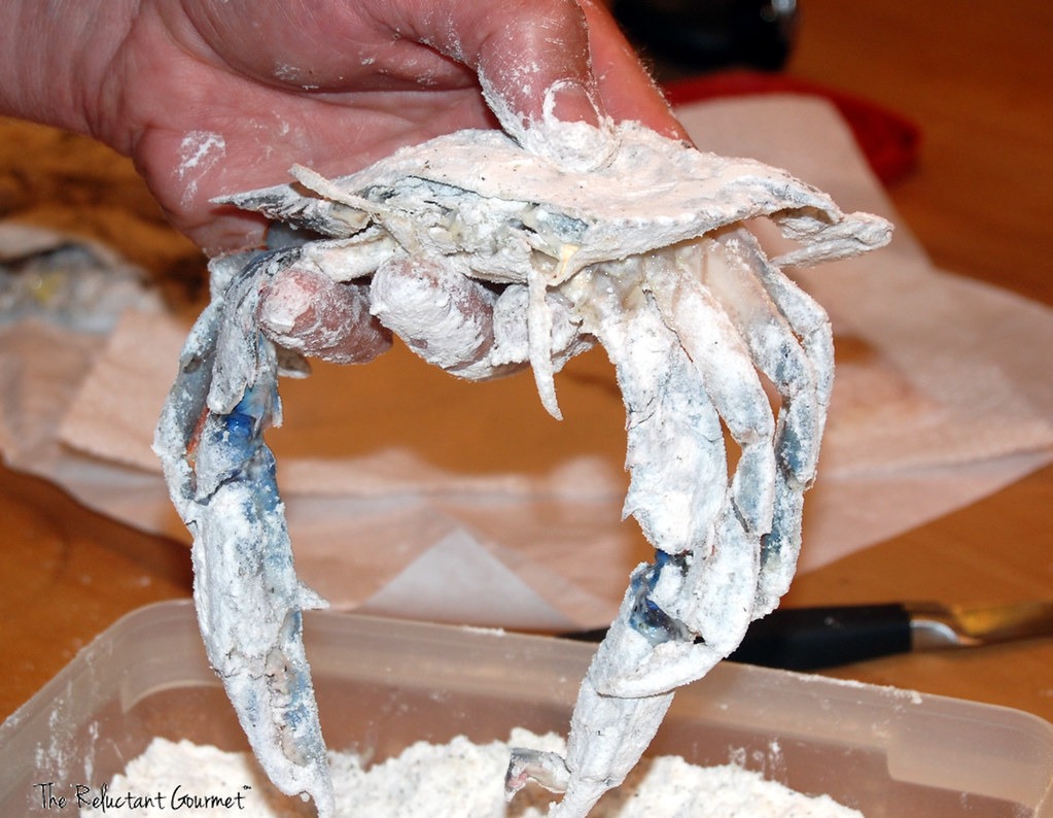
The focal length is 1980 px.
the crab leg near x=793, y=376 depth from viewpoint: 0.419 meters
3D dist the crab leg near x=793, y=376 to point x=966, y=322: 0.357 meters
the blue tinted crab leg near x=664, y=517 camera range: 0.417 meters
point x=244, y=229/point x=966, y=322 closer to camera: point x=244, y=229
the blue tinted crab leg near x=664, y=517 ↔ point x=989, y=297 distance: 0.387 meters
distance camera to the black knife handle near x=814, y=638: 0.534 meters
